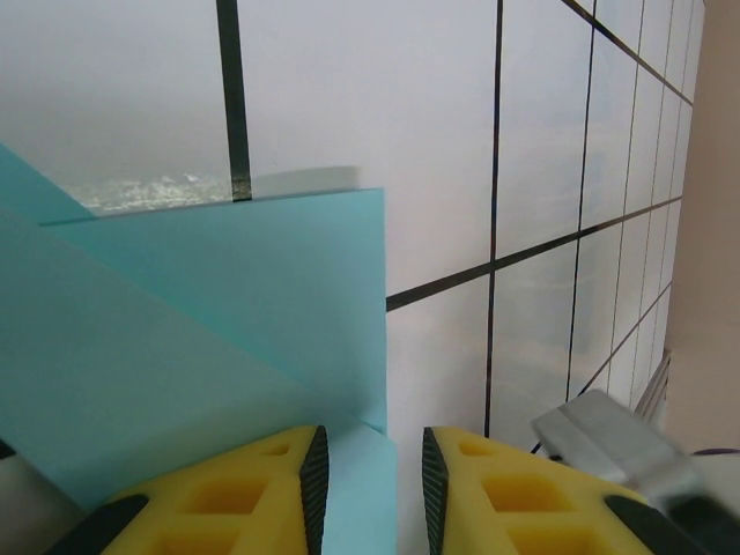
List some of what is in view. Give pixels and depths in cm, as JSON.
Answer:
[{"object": "creased paper", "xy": [174, 335], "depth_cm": 7.1}]

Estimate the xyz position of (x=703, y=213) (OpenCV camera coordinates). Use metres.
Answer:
(0.417, -0.083, 0.562)

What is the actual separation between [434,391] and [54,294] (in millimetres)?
106

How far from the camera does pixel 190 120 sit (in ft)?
0.23

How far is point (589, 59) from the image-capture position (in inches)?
8.40

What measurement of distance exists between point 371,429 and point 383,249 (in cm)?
4.5

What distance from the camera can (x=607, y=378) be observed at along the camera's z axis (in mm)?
333

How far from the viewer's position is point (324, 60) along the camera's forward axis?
0.297ft

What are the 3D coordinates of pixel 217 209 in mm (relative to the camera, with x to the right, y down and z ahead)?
(-25, -12, 75)

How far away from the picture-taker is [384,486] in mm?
123

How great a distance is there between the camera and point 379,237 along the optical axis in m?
0.11

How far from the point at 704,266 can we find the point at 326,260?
0.65 meters

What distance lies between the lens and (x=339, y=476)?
108 millimetres

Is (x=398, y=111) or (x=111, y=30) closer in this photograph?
(x=111, y=30)

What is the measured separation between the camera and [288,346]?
90 mm

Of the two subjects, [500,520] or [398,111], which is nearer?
[500,520]

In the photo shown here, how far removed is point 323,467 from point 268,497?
0.03 meters

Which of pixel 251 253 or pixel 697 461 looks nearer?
pixel 251 253
